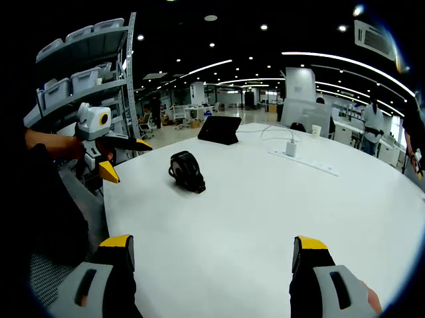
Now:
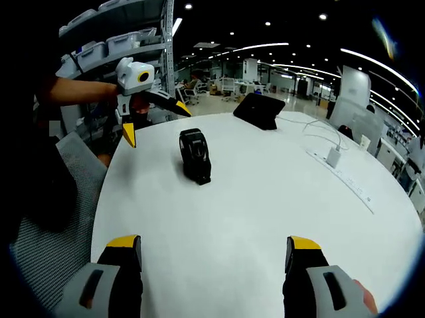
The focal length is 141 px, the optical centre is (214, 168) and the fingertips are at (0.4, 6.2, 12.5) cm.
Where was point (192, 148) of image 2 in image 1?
[187, 165]
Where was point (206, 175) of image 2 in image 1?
[201, 185]
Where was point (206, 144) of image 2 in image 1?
[196, 161]
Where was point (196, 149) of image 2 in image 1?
[191, 165]
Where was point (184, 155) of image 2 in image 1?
[179, 174]
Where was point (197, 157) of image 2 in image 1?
[193, 171]
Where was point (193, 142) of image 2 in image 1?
[187, 160]
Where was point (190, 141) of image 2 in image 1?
[184, 160]
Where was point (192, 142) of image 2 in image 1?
[186, 161]
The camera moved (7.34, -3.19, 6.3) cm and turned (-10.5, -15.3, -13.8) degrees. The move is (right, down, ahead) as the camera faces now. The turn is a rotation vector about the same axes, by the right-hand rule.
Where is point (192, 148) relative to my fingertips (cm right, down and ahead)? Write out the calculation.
In image 1: (187, 165)
Lens distortion: small
Without the rotation = (187, 165) rotated by (10.5, 15.3, 13.8) degrees = (229, 137)
Parallax in x = 229 - 192 = 37 px
Pixels from centre = 229 - 214 = 15 px
Depth = (focal length · move right - pixels from centre · move ahead) / parallax = (141 · 7.34 - 15 · 6.3) / 37 = (1034.94 - 94.5) / 37 = 940.44 / 37 = 25.4 cm
Right of the camera = (x - centre x) · depth / focal length = (192 - 214) · 25.4 / 141 = -4.0 cm
Down from the camera = (y - centre y) · depth / focal length = (148 - 168) · 25.4 / 141 = -3.6 cm
From the fingertips = (right, down, depth) - fingertips = (-4.0, -3.6, 25.4) - (0.4, 6.2, 12.5) = (-4.4, -9.8, 12.9) cm
If I closed now, would that point be between the fingertips? no
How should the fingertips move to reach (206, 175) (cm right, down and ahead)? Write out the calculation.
In image 1: (201, 185)
Lens distortion: small
Without the rotation = (201, 185) rotated by (10.5, 15.3, 13.8) degrees = (238, 160)
Parallax in x = 238 - 206 = 32 px
Pixels from centre = 238 - 214 = 24 px
Depth = (focal length · move right - pixels from centre · move ahead) / parallax = (141 · 7.34 - 24 · 6.3) / 32 = (1034.94 - 151.2) / 32 = 883.74 / 32 = 27.6 cm
Right of the camera = (x - centre x) · depth / focal length = (206 - 214) · 27.6 / 141 = -1.6 cm
Down from the camera = (y - centre y) · depth / focal length = (175 - 168) · 27.6 / 141 = 1.4 cm
From the fingertips = (right, down, depth) - fingertips = (-1.6, 1.4, 27.6) - (0.4, 6.2, 12.5) = (-2.0, -4.8, 15.1) cm
If I closed now, would that point be between the fingertips? no
